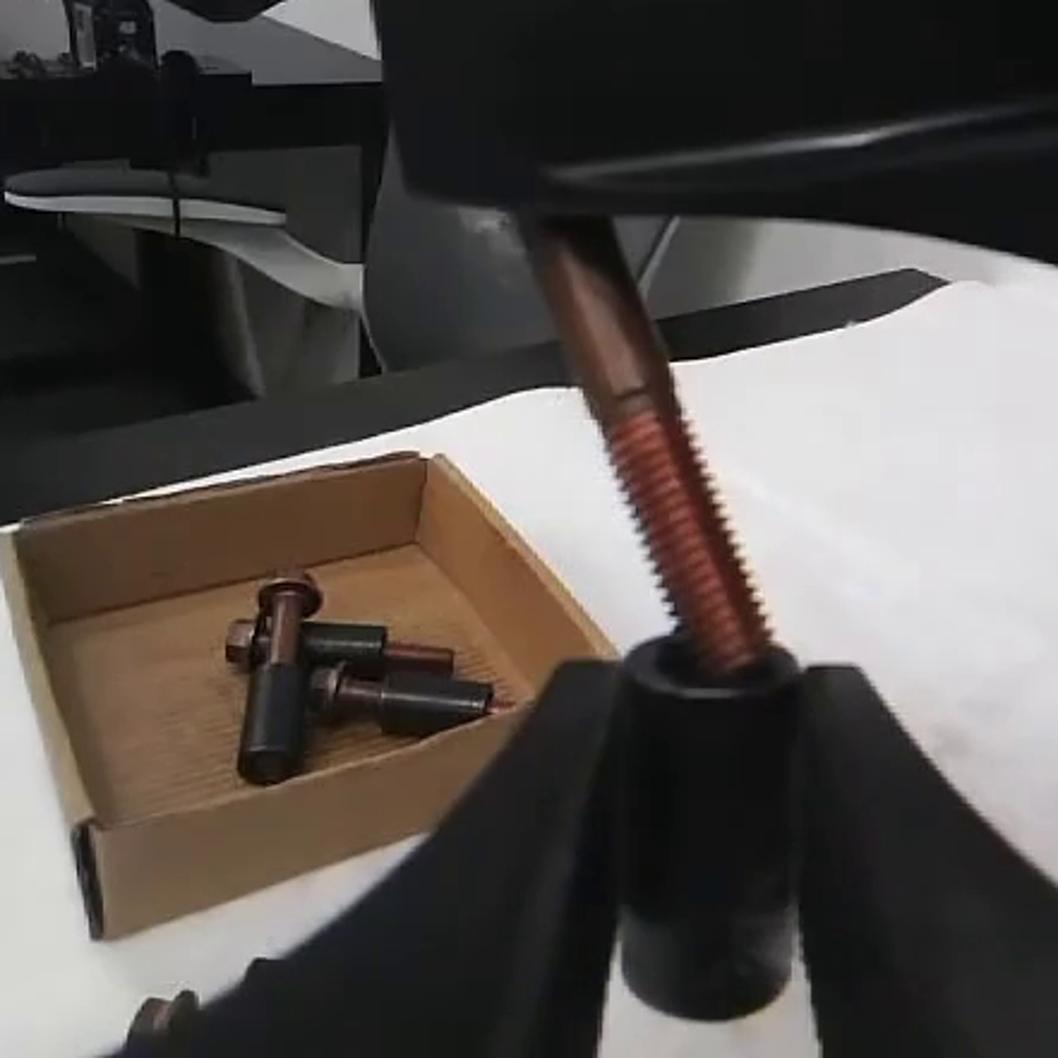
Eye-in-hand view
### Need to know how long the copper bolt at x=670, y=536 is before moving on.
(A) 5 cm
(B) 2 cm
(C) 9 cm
(A)

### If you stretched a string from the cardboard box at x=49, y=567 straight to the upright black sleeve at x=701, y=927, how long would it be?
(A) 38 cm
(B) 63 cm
(A)

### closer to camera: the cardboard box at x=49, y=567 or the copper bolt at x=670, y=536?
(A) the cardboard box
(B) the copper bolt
(B)

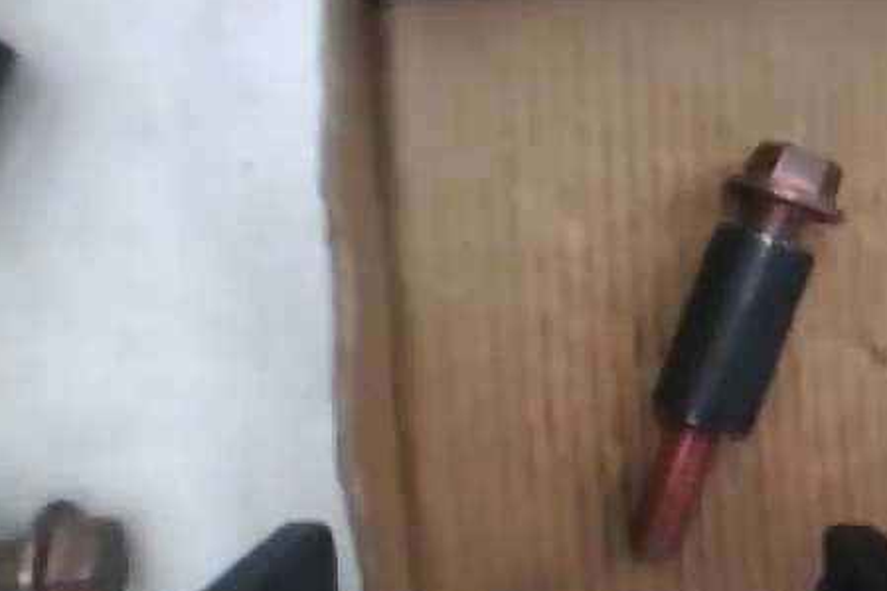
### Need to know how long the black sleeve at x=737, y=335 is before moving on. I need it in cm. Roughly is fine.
3 cm.

